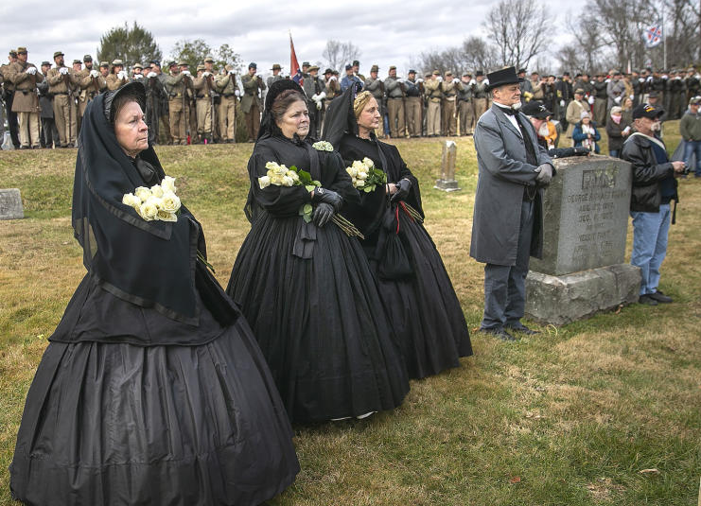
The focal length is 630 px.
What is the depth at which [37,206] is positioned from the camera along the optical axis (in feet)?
38.4

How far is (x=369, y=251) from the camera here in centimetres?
462

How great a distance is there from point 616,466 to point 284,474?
74.3 inches

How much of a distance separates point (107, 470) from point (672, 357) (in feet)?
14.4

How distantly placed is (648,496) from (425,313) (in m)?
1.85

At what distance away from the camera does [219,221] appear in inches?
449

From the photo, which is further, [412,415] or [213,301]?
[412,415]

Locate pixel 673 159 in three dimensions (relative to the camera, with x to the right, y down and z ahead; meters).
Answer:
(8.65, -2.51, 16.65)

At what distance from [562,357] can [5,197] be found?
957 cm

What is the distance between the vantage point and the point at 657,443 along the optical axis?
3.71 meters

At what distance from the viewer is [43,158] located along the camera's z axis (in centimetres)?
1411

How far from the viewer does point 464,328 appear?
4828 millimetres

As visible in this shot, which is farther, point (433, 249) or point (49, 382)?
point (433, 249)

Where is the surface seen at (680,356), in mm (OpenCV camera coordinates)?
(2700, 843, 5099)

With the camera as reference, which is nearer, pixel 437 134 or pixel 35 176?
pixel 35 176

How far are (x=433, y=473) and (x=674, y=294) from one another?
4.64m

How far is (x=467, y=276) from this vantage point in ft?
25.0

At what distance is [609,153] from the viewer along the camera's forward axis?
15.7 metres

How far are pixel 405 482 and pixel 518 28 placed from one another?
53.6 m

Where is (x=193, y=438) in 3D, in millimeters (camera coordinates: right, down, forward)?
(-647, 765, 2622)

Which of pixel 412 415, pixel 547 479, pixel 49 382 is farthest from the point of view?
pixel 412 415

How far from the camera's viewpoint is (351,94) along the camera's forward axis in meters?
4.68

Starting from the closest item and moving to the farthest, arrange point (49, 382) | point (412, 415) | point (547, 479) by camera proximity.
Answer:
point (49, 382) → point (547, 479) → point (412, 415)
